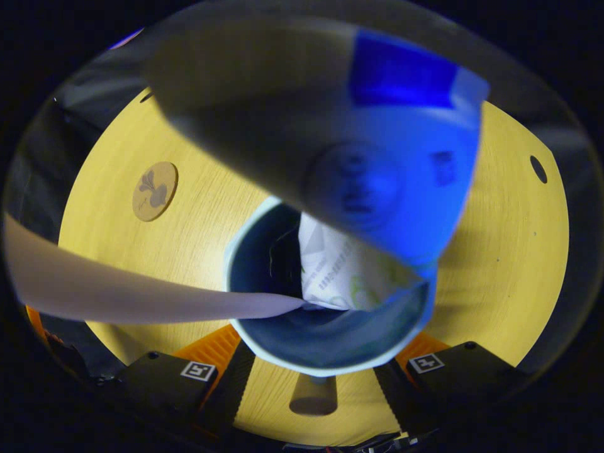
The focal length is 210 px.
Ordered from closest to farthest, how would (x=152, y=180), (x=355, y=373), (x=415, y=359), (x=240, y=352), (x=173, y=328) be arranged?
(x=415, y=359)
(x=240, y=352)
(x=355, y=373)
(x=173, y=328)
(x=152, y=180)

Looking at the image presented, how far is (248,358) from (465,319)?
0.648 ft

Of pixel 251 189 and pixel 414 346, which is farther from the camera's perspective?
pixel 251 189

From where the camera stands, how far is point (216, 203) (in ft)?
0.61

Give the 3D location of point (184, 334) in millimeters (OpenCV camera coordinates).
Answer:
(-130, 132, 161)

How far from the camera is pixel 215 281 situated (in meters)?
0.17

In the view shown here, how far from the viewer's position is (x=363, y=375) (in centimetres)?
13.1

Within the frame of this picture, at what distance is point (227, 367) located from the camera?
68 mm

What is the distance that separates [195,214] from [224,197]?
37mm

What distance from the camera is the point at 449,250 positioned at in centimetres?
14.7

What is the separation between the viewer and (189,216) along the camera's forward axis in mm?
187

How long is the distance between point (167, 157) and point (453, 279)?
365 mm

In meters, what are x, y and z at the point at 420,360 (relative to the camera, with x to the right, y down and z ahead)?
(0.053, 0.068, 0.059)

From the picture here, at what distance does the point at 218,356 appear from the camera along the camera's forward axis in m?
0.08

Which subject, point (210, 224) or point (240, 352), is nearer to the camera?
point (240, 352)

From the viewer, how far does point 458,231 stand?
14.9cm

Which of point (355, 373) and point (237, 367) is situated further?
point (355, 373)

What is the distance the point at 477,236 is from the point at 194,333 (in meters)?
0.31

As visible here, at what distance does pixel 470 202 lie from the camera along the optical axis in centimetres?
15.2

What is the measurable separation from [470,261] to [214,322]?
0.26 meters

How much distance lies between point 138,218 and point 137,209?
0.048 feet

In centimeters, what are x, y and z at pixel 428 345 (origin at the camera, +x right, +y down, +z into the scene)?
(6.9, 7.3, 7.5)

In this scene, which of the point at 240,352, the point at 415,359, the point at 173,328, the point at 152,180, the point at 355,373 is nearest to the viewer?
the point at 415,359
